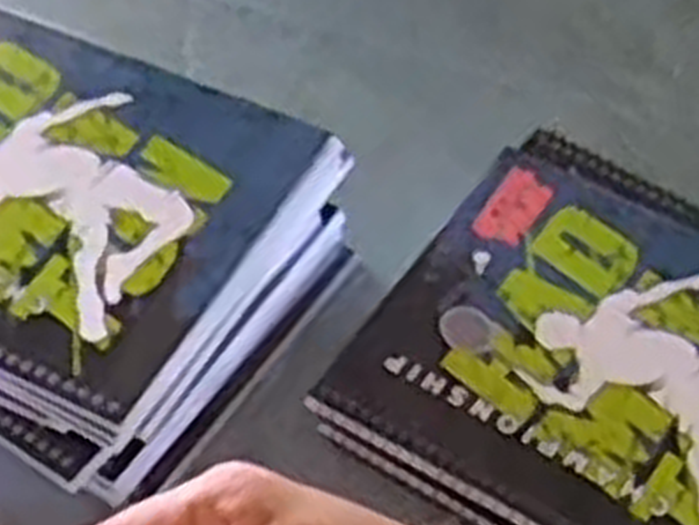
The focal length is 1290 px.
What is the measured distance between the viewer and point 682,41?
0.635 meters

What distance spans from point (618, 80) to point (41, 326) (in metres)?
0.309

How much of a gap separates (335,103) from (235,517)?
36.7cm

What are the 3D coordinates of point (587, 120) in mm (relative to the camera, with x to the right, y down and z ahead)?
(115, -68, 622)

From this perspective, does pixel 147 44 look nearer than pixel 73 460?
No

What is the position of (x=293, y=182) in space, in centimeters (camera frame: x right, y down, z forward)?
(-2.2, -3.1, 51.6)

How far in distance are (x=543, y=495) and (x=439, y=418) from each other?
0.052m

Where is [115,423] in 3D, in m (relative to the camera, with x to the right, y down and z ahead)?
(-0.082, 0.056, 0.456)

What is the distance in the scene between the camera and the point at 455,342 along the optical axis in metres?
0.515

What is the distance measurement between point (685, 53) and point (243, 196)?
252 millimetres

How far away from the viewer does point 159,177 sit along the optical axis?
0.513 m

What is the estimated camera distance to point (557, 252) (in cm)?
53.3

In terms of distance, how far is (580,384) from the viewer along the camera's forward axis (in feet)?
1.620

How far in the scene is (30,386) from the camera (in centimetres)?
46.8

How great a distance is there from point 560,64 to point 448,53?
5.8 centimetres

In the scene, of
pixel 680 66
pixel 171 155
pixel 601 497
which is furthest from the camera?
pixel 680 66

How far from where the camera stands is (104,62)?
55.6 centimetres

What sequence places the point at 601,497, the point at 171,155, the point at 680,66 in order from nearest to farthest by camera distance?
1. the point at 601,497
2. the point at 171,155
3. the point at 680,66

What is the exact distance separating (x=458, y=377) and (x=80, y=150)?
0.577ft

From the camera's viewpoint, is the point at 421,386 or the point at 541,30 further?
the point at 541,30

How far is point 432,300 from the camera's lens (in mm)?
526

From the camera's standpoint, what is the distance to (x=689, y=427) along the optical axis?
0.479 metres

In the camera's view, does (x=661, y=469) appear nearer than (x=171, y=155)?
Yes
